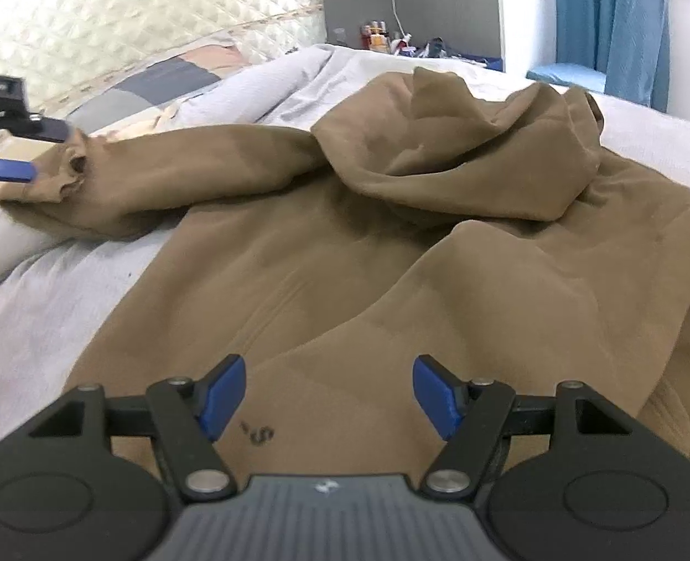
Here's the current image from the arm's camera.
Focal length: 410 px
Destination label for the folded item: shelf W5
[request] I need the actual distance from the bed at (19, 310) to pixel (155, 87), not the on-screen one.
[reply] Measured in 3D, the distance from the bed at (19, 310) to pixel (155, 87) is 59.9 centimeters.
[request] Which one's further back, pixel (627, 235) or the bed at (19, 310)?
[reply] Comparing how far pixel (627, 235) and the bed at (19, 310) are from the camera, the farther is the bed at (19, 310).
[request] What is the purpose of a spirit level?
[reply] A spirit level is used to check whether a surface is perfectly horizontal or vertical.
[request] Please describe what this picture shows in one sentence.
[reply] A brown garment or piece of fabric lies spread out on a bed with a white sheet, seen from above a black gripper with blue pads, with blue curtains in the background.
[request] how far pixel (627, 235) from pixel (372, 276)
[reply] The vector from pixel (627, 235) to pixel (372, 276) has a length of 23.6 centimeters.
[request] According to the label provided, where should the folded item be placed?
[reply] The folded item should be placed on shelf W5.
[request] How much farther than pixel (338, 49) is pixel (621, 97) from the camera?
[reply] Compared with pixel (338, 49), pixel (621, 97) is farther from the lens by 29.8 centimeters.
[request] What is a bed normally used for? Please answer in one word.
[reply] Sleeping
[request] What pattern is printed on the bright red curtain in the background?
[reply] The curtain in the background is blue, not red.
